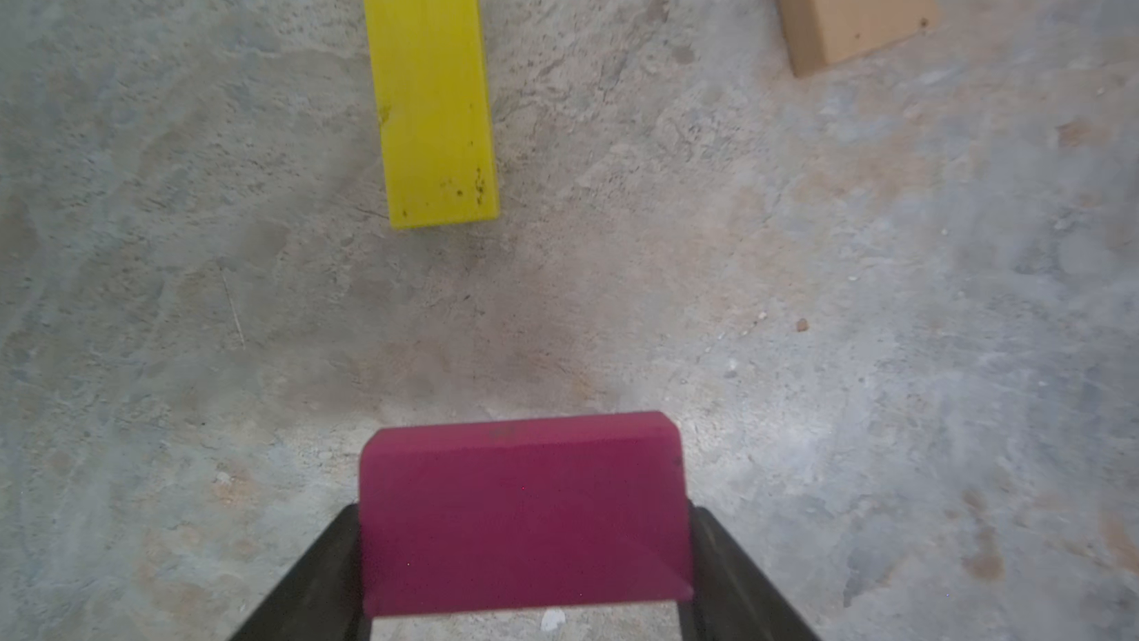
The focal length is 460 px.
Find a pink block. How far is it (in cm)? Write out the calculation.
Pixel: (533, 512)
Opposite edges: (360, 523), (687, 505)
Apparent span = sqrt((687 - 360)^2 + (523 - 505)^2) = 327 px
True span: about 5.8 cm
Distance from the camera = focal length * true span / apparent span = 460 * 5.8 / 327 = 8.2 cm
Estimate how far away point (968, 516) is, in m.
0.14
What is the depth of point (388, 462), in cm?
8.3
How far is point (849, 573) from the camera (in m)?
0.14
